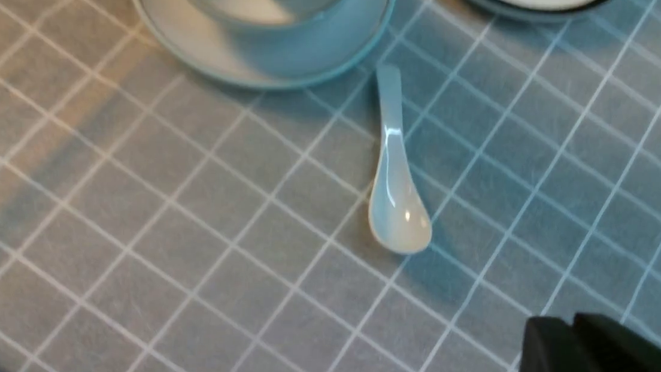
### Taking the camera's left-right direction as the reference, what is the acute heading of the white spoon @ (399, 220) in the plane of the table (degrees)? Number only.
89

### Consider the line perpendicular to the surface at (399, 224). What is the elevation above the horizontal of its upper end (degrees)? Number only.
58

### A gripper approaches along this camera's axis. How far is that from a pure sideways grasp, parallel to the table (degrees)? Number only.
72

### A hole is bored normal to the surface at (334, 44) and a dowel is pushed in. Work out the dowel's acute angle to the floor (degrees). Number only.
84

